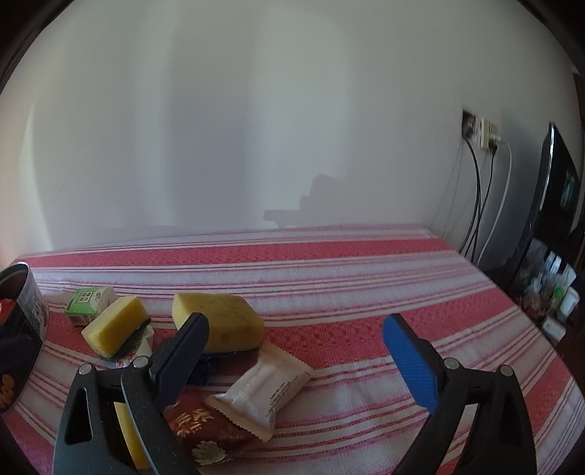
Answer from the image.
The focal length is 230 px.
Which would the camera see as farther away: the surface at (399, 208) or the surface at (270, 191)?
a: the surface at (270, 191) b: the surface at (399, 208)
b
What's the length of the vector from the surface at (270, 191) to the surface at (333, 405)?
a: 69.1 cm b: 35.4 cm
b
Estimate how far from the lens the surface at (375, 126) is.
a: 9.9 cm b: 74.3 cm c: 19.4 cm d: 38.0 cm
d
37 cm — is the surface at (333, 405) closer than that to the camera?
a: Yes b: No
a
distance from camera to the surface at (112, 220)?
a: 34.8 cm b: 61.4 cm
a
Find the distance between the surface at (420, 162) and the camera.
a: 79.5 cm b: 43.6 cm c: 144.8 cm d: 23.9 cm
b
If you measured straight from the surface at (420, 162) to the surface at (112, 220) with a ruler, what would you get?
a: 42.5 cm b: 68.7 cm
b
